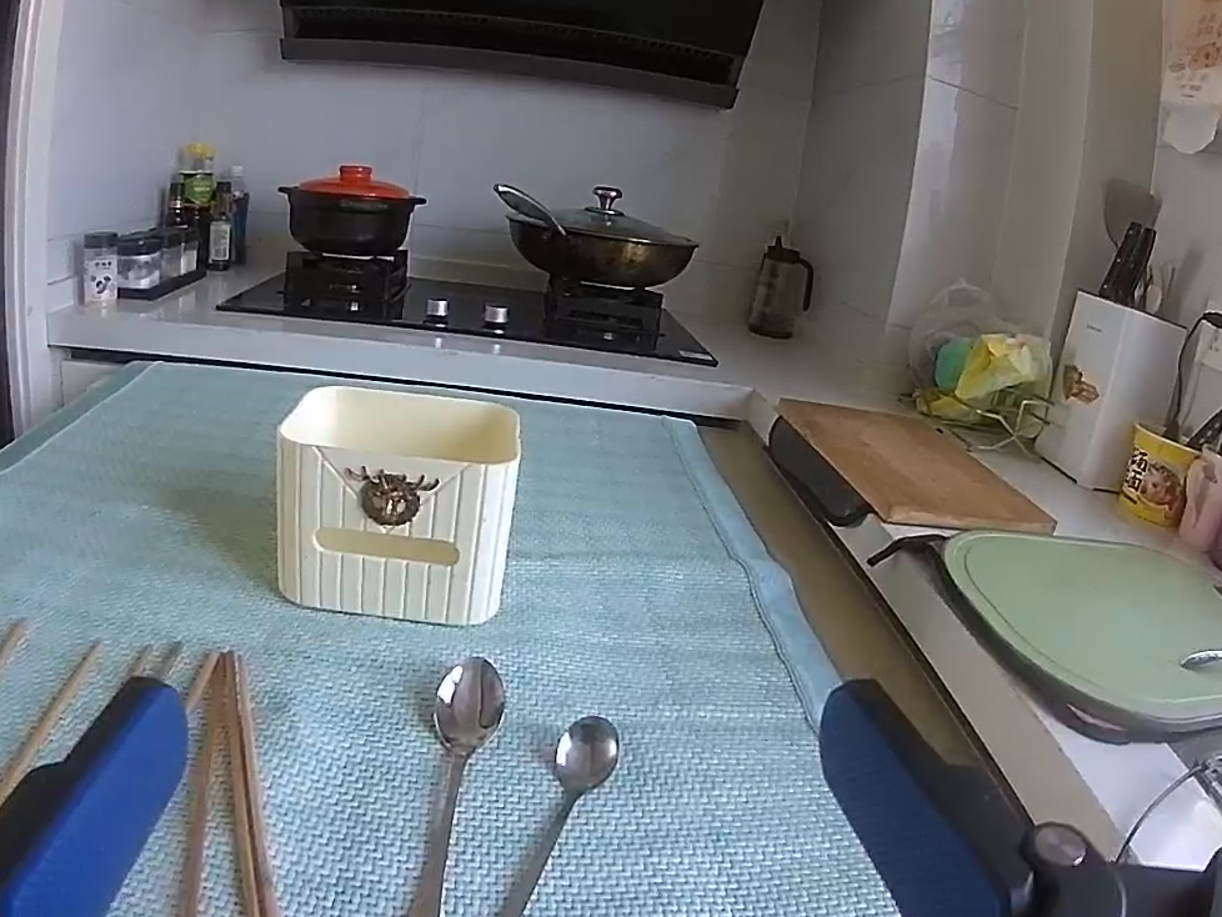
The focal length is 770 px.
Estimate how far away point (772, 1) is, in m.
1.302
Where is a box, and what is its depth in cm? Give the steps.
Pixel: (397, 487)
Endpoints: (277, 492), (511, 518)
Apparent size = √((511 - 277)² + (518 - 492)²) = 235 px
Actual size ≈ 15.6 cm
Distance = focal length × actual size / apparent size = 770 × 15.6 / 235 = 51.1 cm
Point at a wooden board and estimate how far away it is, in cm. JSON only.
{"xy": [918, 476], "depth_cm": 68.9}
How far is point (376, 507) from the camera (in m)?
0.491
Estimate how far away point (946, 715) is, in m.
0.468
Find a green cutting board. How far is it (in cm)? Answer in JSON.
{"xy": [1098, 624], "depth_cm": 44.5}
